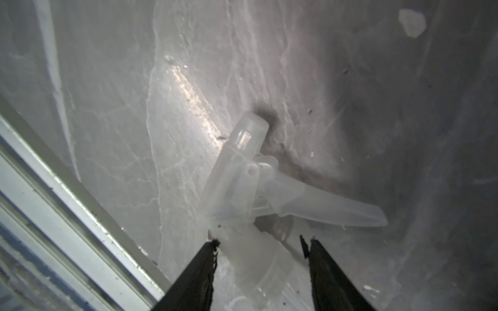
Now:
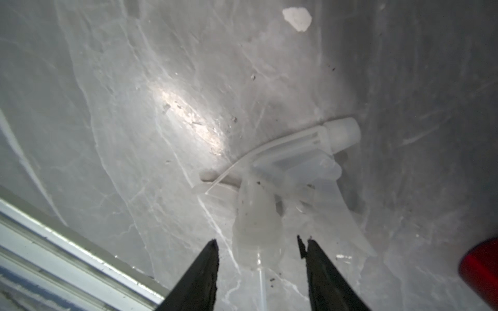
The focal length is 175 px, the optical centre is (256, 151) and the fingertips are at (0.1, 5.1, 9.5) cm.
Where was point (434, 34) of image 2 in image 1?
out of view
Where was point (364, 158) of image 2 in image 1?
[429, 188]
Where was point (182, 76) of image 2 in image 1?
[271, 49]
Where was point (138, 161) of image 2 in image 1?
[188, 129]
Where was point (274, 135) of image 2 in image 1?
[345, 139]
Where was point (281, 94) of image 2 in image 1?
[368, 97]
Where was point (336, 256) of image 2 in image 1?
[363, 286]
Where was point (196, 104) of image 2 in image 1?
[274, 83]
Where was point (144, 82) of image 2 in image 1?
[227, 44]
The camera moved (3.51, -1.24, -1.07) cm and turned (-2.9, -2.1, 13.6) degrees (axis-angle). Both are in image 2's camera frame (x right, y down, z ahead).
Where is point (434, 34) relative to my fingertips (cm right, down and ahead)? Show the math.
Match in image 1: out of view, so can't triangulate
Estimated depth ≈ 8.0 cm
Right of the camera ≈ 8.2 cm
Down from the camera ≈ -5.1 cm
Offset = (right, down, depth) - fingertips = (8.2, -5.1, 8.0) - (0.1, 5.1, 9.5) = (8.1, -10.2, -1.5) cm
Between the fingers? no
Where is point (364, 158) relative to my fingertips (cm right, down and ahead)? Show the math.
Match in image 1: (429, 188)
Lens distortion: small
Corrected for the turn = (429, 188) rotated by (2.9, 2.1, -13.6) degrees = (444, 136)
Disparity in x = 444 - 364 = 80 px
Pixels from centre = 444 - 256 = 188 px
Depth = (focal length * move right - pixels from centre * move ahead) / disparity = (175 * 3.51 - 188 * (-1.07)) / 80 = (614.25 - (-201.16)) / 80 = 815.41 / 80 = 10.2 cm
Right of the camera = (x - centre x) * depth / focal length = (364 - 256) * 10.2 / 175 = 6.3 cm
Down from the camera = (y - centre y) * depth / focal length = (158 - 151) * 10.2 / 175 = 0.4 cm
Offset = (right, down, depth) - fingertips = (6.3, 0.4, 10.2) - (0.1, 5.1, 9.5) = (6.2, -4.7, 0.7) cm
Between the fingers? no
